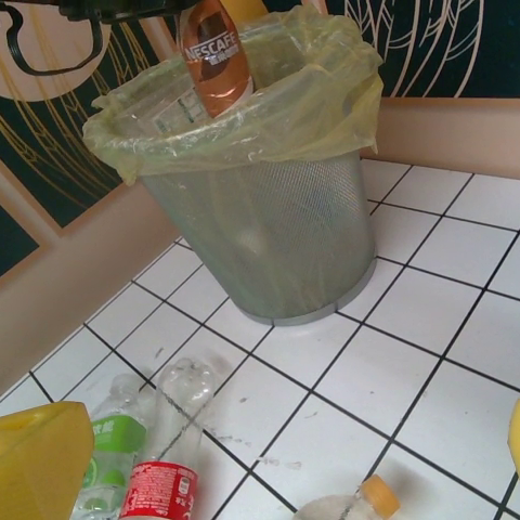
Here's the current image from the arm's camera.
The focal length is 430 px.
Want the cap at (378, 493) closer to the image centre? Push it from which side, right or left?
right
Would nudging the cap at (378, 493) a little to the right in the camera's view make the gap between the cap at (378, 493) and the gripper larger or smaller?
larger
